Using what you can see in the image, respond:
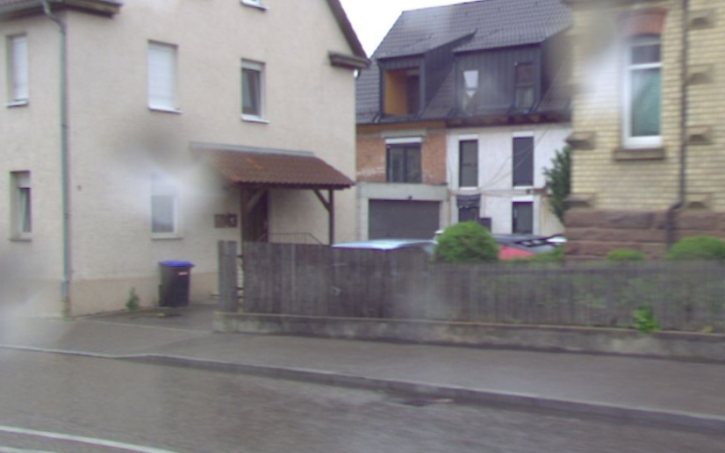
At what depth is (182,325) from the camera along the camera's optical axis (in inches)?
726

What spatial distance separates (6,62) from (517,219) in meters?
19.6

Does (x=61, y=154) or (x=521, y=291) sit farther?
(x=61, y=154)

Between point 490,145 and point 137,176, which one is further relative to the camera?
point 490,145

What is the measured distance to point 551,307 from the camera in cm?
1065

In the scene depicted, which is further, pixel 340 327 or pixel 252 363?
pixel 340 327

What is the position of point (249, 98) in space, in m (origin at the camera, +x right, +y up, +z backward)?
(-2.88, 3.30, -24.24)

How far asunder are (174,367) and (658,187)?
7228mm

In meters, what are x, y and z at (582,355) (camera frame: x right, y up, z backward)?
(2.60, -1.49, -10.07)

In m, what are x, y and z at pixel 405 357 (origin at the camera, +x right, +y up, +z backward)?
(0.57, -1.65, -11.30)

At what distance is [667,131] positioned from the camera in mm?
11335

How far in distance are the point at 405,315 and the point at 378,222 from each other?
21.6 meters

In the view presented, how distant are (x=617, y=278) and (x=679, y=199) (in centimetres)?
202

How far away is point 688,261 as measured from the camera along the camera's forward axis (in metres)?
9.71

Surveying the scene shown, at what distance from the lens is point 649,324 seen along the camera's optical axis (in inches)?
370

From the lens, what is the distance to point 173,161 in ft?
72.5

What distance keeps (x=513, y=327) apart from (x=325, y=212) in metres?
15.4

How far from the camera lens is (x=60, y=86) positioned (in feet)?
66.0

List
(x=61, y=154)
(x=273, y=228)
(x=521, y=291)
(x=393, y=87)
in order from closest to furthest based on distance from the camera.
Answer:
(x=521, y=291)
(x=61, y=154)
(x=273, y=228)
(x=393, y=87)

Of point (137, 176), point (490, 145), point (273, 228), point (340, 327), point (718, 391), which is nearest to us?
point (718, 391)

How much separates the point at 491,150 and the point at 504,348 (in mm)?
24979

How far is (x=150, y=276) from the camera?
2162 cm

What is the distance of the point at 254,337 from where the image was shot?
14.9 meters
